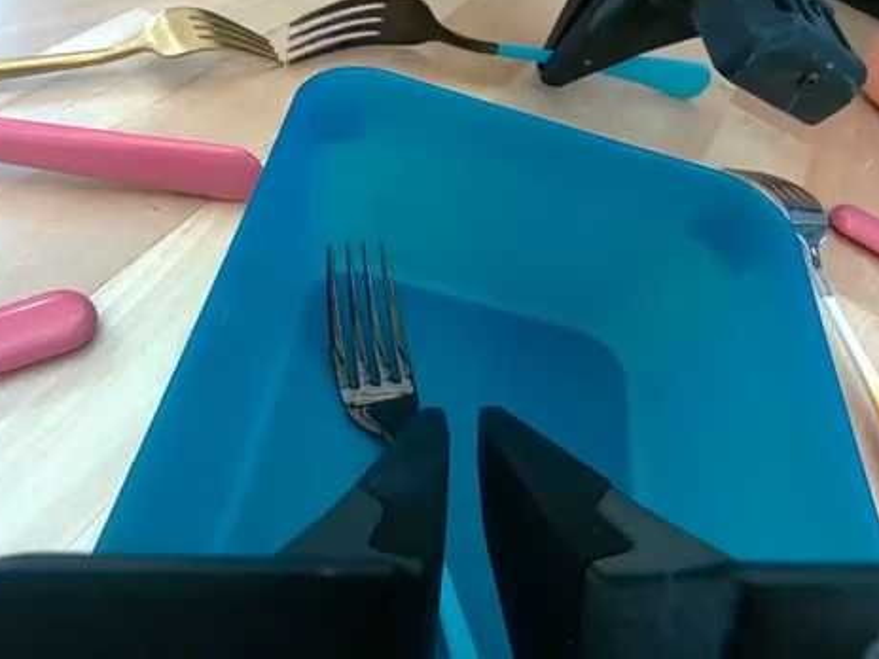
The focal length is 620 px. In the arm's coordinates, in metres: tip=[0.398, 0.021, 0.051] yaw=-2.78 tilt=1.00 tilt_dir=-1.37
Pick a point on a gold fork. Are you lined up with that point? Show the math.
Gold fork: at (55, 57)
Going straight down, the gripper lands at: (388, 534)
Offset right in the image ≈ -0.126 m
Offset up in the image ≈ 0.157 m
Image right, in the arm's axes = (cos(yaw), sin(yaw)) = (cos(-2.78), sin(-2.78)) = (-0.935, -0.354)
Image up, in the arm's axes = (-sin(yaw), cos(yaw)) = (0.354, -0.935)
Move = offset right × image right + offset up × image up = -0.126 × (-0.935, -0.354) + 0.157 × (0.354, -0.935) = (0.173, -0.102) m
Target = tip + move = (0.398, 0.021) + (0.173, -0.102) = (0.571, -0.081) m
Length of the move = √(0.173² + (-0.102)²) = 0.201 m
Lined up (within 0.02 m)? 0.201 ≥ 0.02, so no
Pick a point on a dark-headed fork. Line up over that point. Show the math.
Dark-headed fork: at (364, 347)
Going straight down, the gripper lands at: (388, 534)
Offset right in the image ≈ -0.009 m
Offset up in the image ≈ 0.053 m
Image right, in the arm's axes = (cos(yaw), sin(yaw)) = (cos(-2.78), sin(-2.78)) = (-0.935, -0.354)
Image up, in the arm's axes = (-sin(yaw), cos(yaw)) = (0.354, -0.935)
Move = offset right × image right + offset up × image up = -0.009 × (-0.935, -0.354) + 0.053 × (0.354, -0.935) = (0.027, -0.046) m
Target = tip + move = (0.398, 0.021) + (0.027, -0.046) = (0.425, -0.025) m
Length of the move = √(0.027² + (-0.046)²) = 0.053 m
Lined up to begin with (within 0.02 m)? 0.053 ≥ 0.02, so no
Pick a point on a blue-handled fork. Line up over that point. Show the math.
Blue-handled fork: at (415, 16)
Going straight down, the gripper lands at: (388, 534)
Offset right in the image ≈ 0.006 m
Offset up in the image ≈ 0.228 m
Image right, in the arm's axes = (cos(yaw), sin(yaw)) = (cos(-2.78), sin(-2.78)) = (-0.935, -0.354)
Image up, in the arm's axes = (-sin(yaw), cos(yaw)) = (0.354, -0.935)
Move = offset right × image right + offset up × image up = 0.006 × (-0.935, -0.354) + 0.228 × (0.354, -0.935) = (0.075, -0.215) m
Target = tip + move = (0.398, 0.021) + (0.075, -0.215) = (0.473, -0.194) m
Length of the move = √(0.075² + (-0.215)²) = 0.228 m
Lined up to begin with (within 0.02 m)? 0.228 ≥ 0.02, so no
